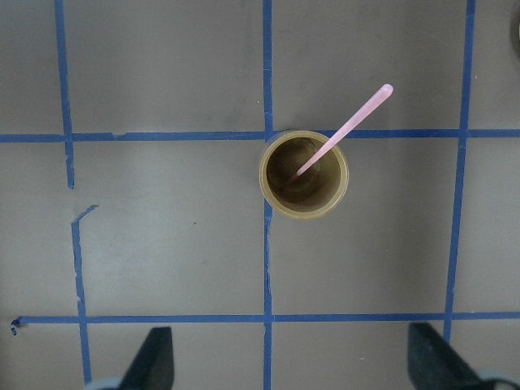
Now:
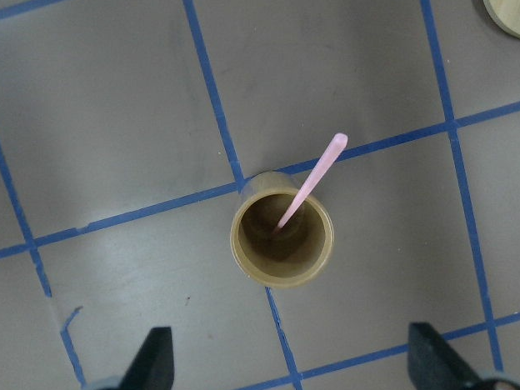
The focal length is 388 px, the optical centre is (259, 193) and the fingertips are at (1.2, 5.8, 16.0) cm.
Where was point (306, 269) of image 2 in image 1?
[315, 209]
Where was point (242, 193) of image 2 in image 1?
[269, 141]
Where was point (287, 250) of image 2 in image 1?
[297, 199]
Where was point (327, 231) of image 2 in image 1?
[343, 180]
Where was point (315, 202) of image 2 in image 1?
[340, 152]
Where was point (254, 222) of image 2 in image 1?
[273, 169]
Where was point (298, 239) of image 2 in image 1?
[307, 194]
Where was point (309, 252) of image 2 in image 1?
[318, 200]
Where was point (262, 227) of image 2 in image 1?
[279, 176]
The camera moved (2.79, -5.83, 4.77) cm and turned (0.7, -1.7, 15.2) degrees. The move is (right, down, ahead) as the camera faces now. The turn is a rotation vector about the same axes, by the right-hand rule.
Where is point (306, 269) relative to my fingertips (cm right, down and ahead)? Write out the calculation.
In image 1: (315, 209)
Lens distortion: small
Corrected for the turn = (315, 209) rotated by (-0.7, 1.7, -15.2) degrees = (330, 197)
Parallax in y = 197 - 269 = -72 px
Pixels from centre = 197 - 193 = 4 px
Depth = (focal length * move down - pixels from centre * move ahead) / parallax = (388 * (-5.83) - 4 * 4.77) / (-72) = (-2262.04 - 19.08) / (-72) = -2281.12 / (-72) = 31.7 cm
Right of the camera = (x - centre x) * depth / focal length = (306 - 259) * 31.7 / 388 = 3.8 cm
Down from the camera = (y - centre y) * depth / focal length = (269 - 193) * 31.7 / 388 = 6.2 cm
From the fingertips = (right, down, depth) - fingertips = (3.8, 6.2, 31.7) - (1.2, 5.8, 16.0) = (2.6, 0.4, 15.7) cm
Would the fingertips close on that exact spot? no
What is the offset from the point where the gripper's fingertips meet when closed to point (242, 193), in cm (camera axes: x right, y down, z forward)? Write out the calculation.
In image 1: (269, 141)
Lens distortion: small
Corrected for the turn = (269, 141) rotated by (-0.7, 1.7, -15.2) degrees = (267, 143)
Parallax in y = 143 - 193 = -50 px
Pixels from centre = 143 - 193 = -50 px
Depth = (focal length * move down - pixels from centre * move ahead) / parallax = (388 * (-5.83) - (-50) * 4.77) / (-50) = (-2262.04 - (-238.5)) / (-50) = -2023.54 / (-50) = 40.5 cm
Right of the camera = (x - centre x) * depth / focal length = (242 - 259) * 40.5 / 388 = -1.8 cm
Down from the camera = (y - centre y) * depth / focal length = (193 - 193) * 40.5 / 388 = 0.0 cm
From the fingertips = (right, down, depth) - fingertips = (-1.8, 0.0, 40.5) - (1.2, 5.8, 16.0) = (-3.0, -5.8, 24.5) cm
Would the fingertips close on that exact spot? no
